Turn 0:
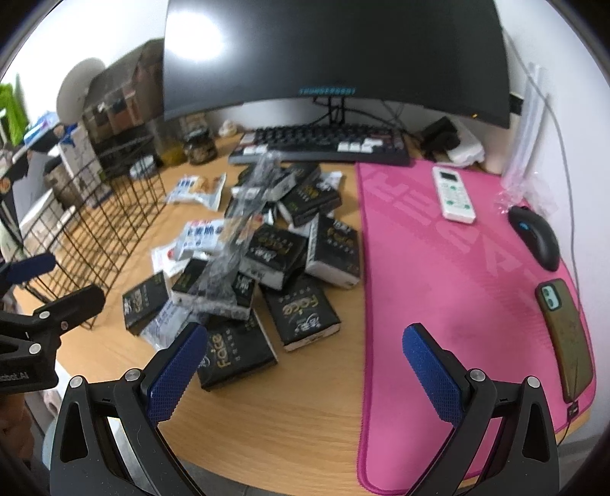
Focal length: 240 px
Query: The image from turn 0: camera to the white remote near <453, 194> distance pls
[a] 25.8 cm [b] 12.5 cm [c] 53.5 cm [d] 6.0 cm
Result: [a] 25.8 cm
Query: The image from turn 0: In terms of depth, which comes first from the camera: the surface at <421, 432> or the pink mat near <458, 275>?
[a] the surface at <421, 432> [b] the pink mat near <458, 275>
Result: [a] the surface at <421, 432>
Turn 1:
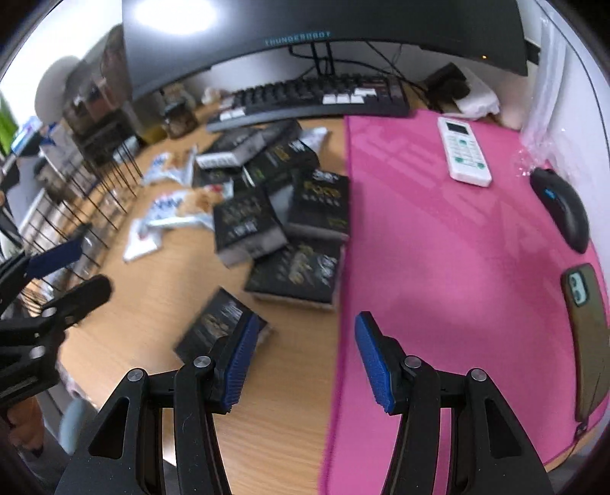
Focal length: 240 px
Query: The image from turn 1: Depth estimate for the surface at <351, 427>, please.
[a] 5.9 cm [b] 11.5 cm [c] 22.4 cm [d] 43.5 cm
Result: [b] 11.5 cm
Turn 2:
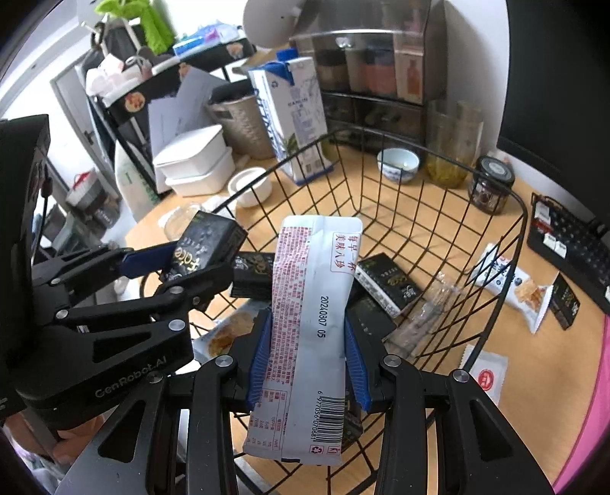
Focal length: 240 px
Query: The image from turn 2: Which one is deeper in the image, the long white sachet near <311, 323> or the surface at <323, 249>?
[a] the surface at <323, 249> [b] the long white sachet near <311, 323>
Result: [a] the surface at <323, 249>
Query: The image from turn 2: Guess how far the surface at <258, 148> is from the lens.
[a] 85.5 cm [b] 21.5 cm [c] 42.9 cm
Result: [c] 42.9 cm
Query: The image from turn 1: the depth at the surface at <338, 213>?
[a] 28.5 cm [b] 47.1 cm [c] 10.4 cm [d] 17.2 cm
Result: [d] 17.2 cm
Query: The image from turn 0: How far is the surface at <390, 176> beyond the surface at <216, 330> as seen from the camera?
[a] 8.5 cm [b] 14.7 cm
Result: [b] 14.7 cm
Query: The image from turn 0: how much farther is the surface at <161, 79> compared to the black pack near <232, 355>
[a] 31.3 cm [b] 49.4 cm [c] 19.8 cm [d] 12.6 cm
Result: [c] 19.8 cm
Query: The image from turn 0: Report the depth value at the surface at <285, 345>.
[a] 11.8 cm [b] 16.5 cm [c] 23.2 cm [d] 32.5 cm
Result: [b] 16.5 cm
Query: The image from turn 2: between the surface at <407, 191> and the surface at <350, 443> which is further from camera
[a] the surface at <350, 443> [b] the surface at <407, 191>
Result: [b] the surface at <407, 191>
